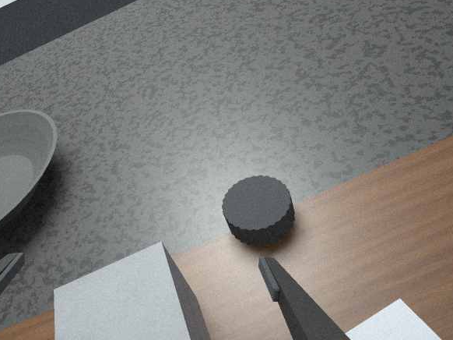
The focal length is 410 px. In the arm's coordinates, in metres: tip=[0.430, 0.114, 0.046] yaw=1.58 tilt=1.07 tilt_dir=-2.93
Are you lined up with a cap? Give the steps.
Cap: pixel (258, 210)
Going straight down, the gripper lands at: (158, 283)
Error right in the picture ≈ 0.037 m
Error up in the picture ≈ 0.051 m
Picture right, in the arm's axes = (cos(yaw), sin(yaw)) = (cos(1.58), sin(1.58)) = (-0.009, 1.000)
Picture up, in the arm's axes = (-sin(yaw), cos(yaw)) = (-1.000, -0.009)
Move = error right × picture right + error up × picture up = 0.037 × (-0.009, 1.000) + 0.051 × (-1.000, -0.009) = (-0.051, 0.037) m
New position = tip + move = (0.430, 0.114) + (-0.051, 0.037) = (0.379, 0.151) m
Length of the move = √((-0.051)² + 0.037²) = 0.063 m
Lined up (within 0.02 m)? 0.063 ≥ 0.02, so no
